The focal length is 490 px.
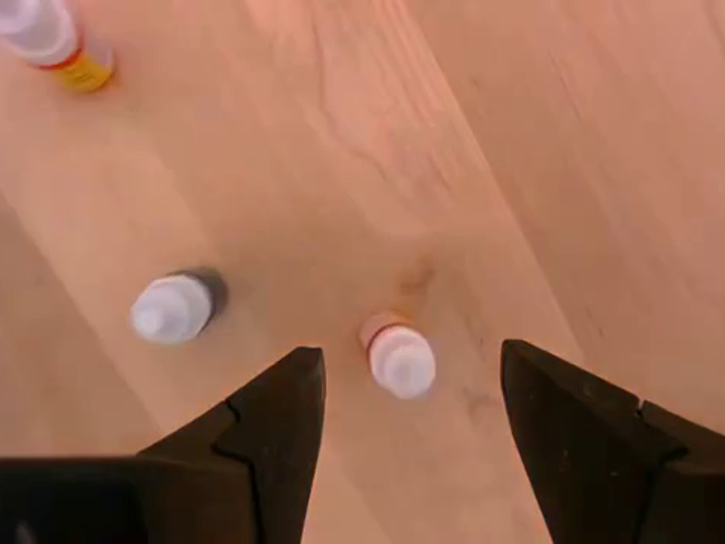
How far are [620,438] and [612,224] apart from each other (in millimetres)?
129

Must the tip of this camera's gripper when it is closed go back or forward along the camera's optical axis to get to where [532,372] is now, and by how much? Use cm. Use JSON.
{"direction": "back", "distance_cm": 2.0}

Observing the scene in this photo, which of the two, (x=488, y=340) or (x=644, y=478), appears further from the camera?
(x=488, y=340)

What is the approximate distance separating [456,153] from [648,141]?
0.071 meters

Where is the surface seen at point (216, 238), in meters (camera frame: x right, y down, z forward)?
(-0.047, -0.011, 0.159)

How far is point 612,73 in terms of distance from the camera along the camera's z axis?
17.0cm

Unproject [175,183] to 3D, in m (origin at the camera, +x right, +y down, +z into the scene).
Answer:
(-0.059, -0.028, 0.156)

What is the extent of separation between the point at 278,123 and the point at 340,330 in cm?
7.1

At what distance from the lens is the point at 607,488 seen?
2.67 inches

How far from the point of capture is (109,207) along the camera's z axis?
0.506 ft

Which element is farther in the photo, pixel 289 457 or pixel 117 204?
pixel 117 204

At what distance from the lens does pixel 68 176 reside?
0.499ft

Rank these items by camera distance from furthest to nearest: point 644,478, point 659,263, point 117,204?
point 659,263
point 117,204
point 644,478

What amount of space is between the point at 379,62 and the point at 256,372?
11.1 centimetres

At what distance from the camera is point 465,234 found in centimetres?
16.8

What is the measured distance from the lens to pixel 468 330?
17.1 centimetres

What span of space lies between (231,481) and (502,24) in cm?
16.6

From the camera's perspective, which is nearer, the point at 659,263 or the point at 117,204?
the point at 117,204

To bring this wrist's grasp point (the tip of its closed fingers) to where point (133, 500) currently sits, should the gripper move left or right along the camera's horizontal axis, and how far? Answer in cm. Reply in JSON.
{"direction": "left", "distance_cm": 2.8}

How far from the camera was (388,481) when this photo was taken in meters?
0.172

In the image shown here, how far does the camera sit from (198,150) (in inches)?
6.14

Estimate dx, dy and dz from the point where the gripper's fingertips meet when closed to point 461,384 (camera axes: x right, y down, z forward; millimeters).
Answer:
(23, 21, 64)

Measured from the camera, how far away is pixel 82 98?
0.495 ft

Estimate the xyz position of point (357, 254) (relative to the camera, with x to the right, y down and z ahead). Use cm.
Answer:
(-0.2, -0.6, 16.5)

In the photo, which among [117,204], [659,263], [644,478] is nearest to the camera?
[644,478]

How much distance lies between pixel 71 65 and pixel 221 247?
63 mm

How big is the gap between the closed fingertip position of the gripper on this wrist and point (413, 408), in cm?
6.9
